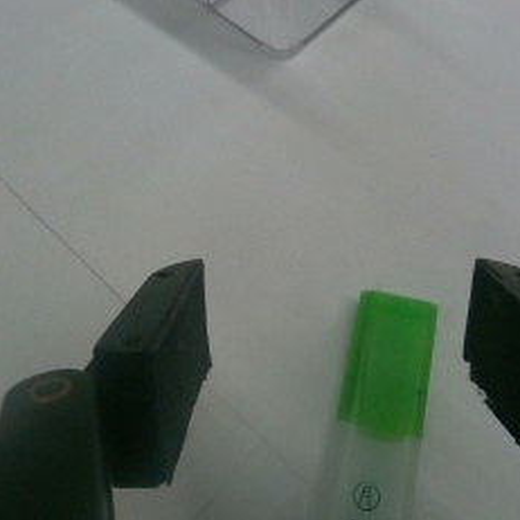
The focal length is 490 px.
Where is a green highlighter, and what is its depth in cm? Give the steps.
Location: (379, 431)
Endpoints: (339, 412), (421, 425)
Size in pixels = √((421 - 339)² + (425 - 412)²) = 83 px
Actual size ≈ 2.2 cm
Depth = focal length · actual size / size in pixels = 490 · 2.2 / 83 = 13.0 cm
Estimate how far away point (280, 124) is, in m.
0.185
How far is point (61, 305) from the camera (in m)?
0.162
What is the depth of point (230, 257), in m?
0.166
